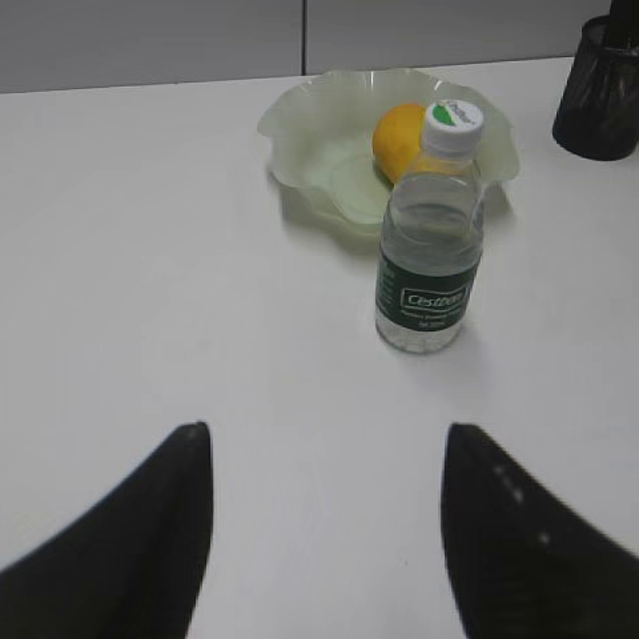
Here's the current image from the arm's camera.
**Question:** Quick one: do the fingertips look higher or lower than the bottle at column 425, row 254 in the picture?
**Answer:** Lower

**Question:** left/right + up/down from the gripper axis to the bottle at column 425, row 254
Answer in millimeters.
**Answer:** Right 62 millimeters and down 42 millimeters

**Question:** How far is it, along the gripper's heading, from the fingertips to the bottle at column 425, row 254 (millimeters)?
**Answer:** 264 millimeters

